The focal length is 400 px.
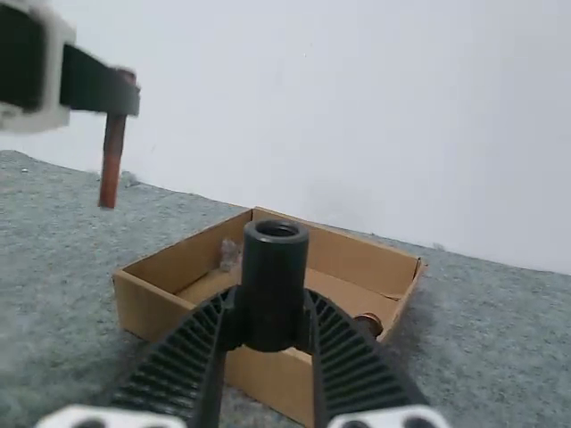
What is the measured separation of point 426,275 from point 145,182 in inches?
14.77

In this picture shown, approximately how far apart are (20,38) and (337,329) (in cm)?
12.7

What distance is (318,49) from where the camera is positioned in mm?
406

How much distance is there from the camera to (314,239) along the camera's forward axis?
0.343 m

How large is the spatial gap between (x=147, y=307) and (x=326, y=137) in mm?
270

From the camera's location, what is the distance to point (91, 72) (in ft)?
0.519

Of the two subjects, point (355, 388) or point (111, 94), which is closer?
point (355, 388)

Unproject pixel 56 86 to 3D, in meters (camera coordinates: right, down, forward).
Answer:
(-0.082, -0.044, 0.140)

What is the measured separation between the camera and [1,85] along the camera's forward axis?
0.394ft

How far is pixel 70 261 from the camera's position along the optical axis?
1.099ft

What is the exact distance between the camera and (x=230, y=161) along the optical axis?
0.483m

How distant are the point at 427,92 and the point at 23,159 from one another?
1.877ft

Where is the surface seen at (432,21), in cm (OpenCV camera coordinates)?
(12.5, -17.4, 36.4)

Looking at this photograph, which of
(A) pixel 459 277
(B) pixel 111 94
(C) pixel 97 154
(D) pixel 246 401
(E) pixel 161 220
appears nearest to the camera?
(B) pixel 111 94

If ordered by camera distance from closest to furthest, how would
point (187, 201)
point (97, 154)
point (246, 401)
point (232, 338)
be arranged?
point (232, 338) < point (246, 401) < point (187, 201) < point (97, 154)

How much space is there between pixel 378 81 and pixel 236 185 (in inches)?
8.02

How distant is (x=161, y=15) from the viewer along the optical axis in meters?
0.455

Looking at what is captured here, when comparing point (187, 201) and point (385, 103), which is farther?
point (187, 201)

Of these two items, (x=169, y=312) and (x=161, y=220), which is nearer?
(x=169, y=312)

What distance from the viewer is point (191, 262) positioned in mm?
305

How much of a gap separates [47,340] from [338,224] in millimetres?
301

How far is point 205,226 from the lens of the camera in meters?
0.427

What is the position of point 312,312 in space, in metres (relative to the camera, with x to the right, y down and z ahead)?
(0.005, 0.027, 0.110)
